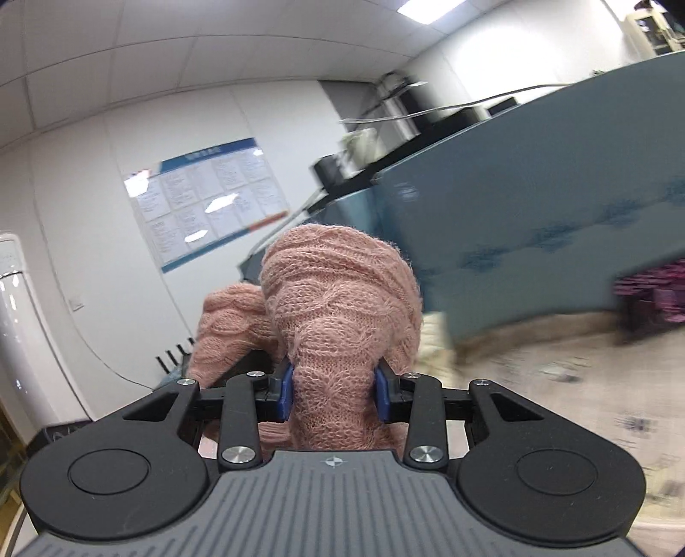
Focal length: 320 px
Find a notice board and give the pixel. Write "none" for anything that's not in the picture.
<205, 202>
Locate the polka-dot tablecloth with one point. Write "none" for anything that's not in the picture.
none
Locate a pink sweater with one point. Write "none" for anything that's not in the picture.
<342, 300>
Where in the image can you see a blue-grey partition? Write "none" for anything that's not in the picture.
<534, 223>
